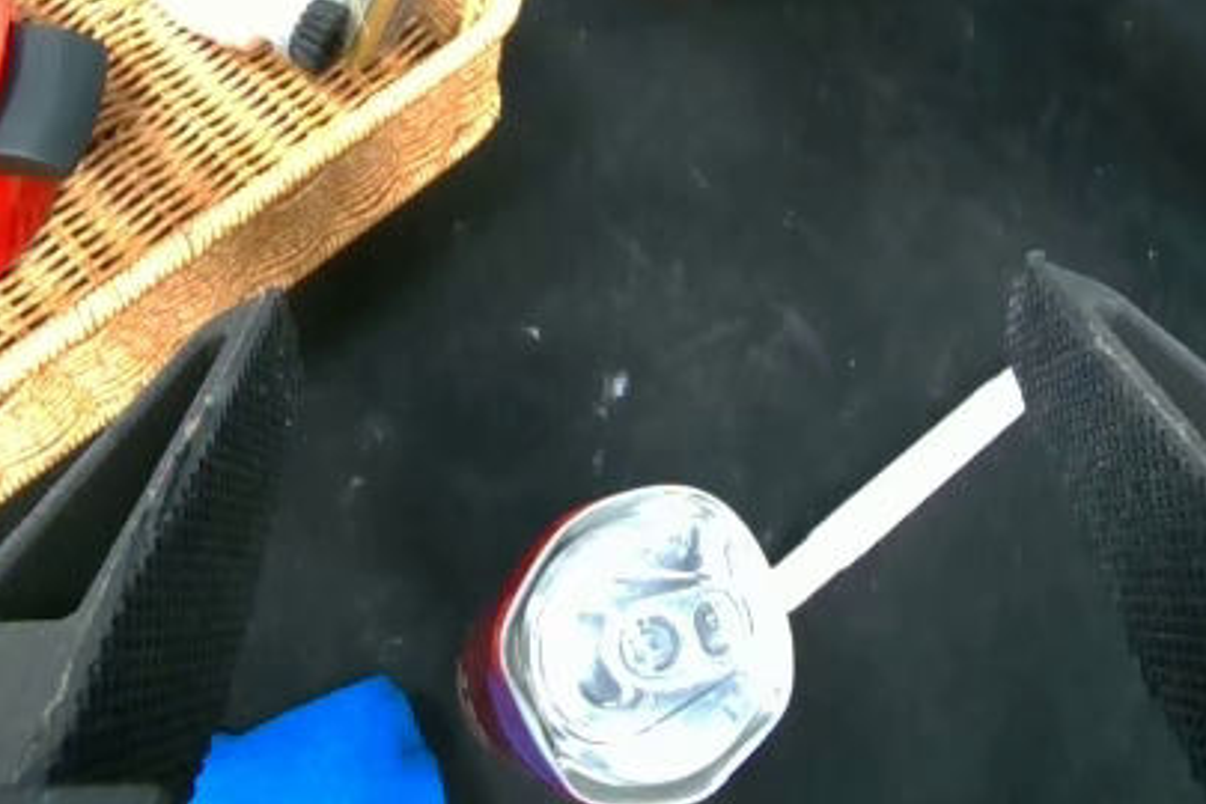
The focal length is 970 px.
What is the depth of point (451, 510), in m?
0.317
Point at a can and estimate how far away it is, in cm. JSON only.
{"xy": [629, 671], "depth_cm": 16.5}
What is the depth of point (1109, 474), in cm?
10.0
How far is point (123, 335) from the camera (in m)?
0.272
